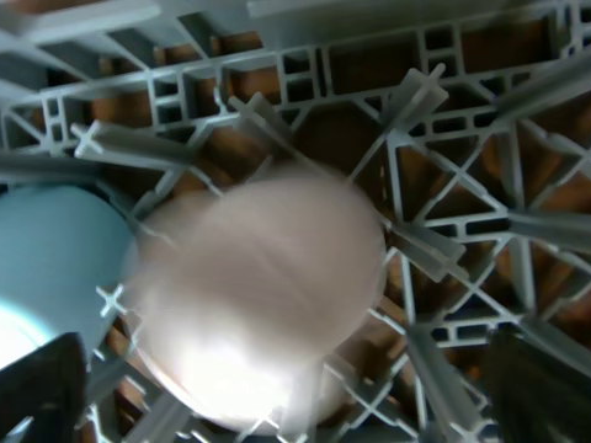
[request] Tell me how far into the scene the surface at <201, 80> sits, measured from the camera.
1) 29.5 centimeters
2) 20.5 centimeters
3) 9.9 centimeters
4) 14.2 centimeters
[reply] 2
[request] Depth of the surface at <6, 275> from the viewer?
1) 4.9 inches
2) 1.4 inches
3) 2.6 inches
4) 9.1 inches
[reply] 1
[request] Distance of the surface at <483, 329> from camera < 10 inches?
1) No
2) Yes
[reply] 2
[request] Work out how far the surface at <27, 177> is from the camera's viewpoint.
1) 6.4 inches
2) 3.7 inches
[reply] 1
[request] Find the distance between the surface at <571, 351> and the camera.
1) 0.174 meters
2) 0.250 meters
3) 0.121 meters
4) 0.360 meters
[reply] 1
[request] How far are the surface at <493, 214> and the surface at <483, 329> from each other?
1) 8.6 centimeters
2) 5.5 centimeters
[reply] 2
